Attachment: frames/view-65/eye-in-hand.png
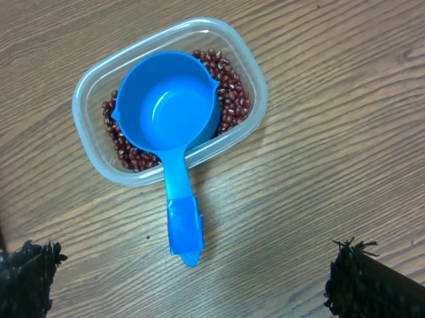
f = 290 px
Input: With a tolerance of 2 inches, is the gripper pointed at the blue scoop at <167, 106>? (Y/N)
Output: Y.
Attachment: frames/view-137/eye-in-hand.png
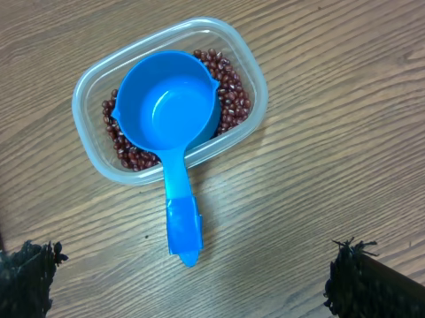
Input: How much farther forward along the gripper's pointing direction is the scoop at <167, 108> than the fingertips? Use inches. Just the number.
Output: 8.0
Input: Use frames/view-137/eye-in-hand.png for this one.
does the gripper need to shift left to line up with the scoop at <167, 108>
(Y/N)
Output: Y.
